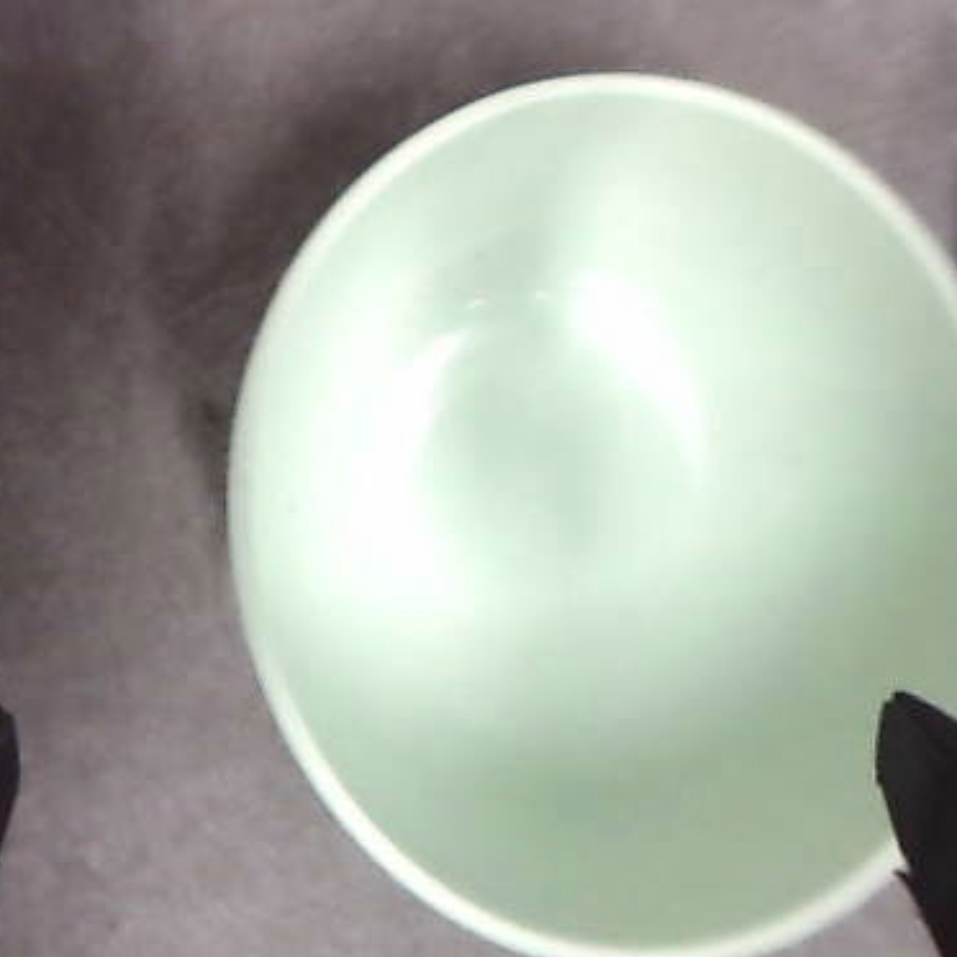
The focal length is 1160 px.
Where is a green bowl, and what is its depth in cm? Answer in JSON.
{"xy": [629, 463], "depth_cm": 24.2}
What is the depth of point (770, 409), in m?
0.234
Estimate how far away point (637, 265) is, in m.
0.225
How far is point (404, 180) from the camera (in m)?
0.179
